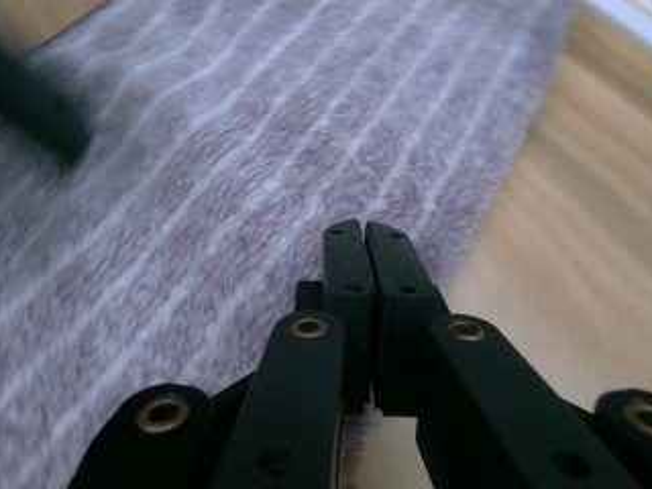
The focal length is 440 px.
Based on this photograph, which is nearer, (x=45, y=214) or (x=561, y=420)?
(x=561, y=420)

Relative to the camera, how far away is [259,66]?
0.543 feet

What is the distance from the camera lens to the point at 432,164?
0.454 ft

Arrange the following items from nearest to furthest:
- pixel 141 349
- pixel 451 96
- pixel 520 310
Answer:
pixel 141 349 → pixel 520 310 → pixel 451 96

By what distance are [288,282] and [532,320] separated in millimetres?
65

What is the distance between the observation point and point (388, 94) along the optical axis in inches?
6.32

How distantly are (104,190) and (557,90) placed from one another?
0.510 ft

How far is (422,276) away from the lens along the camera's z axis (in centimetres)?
8.3

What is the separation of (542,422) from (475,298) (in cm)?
6.9

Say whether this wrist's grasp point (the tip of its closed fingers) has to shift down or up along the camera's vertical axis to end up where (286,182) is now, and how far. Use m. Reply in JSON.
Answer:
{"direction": "up", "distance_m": 0.025}

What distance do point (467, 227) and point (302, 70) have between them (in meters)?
0.089

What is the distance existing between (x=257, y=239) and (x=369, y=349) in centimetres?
4.9

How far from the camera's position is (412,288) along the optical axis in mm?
79

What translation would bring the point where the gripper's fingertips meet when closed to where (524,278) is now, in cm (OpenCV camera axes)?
(4.7, 0.3, 1.0)

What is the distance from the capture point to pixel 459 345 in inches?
2.66

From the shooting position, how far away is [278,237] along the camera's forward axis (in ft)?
0.386

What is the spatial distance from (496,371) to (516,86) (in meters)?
0.135

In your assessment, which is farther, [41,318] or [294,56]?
[294,56]

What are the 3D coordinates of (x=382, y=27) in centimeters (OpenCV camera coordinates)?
(2.2, -8.7, 17.7)

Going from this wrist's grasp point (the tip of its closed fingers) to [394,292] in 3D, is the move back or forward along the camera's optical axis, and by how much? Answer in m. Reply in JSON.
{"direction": "back", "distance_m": 0.035}

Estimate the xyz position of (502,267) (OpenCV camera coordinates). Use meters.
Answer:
(0.049, 0.007, 0.124)

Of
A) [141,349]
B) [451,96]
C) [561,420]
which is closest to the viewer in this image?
[561,420]

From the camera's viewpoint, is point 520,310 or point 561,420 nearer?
point 561,420

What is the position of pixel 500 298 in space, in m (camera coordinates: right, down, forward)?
(0.047, 0.015, 0.119)

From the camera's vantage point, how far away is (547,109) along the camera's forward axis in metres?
0.154

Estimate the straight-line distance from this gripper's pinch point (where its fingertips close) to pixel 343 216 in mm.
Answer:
18

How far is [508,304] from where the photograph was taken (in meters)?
0.119
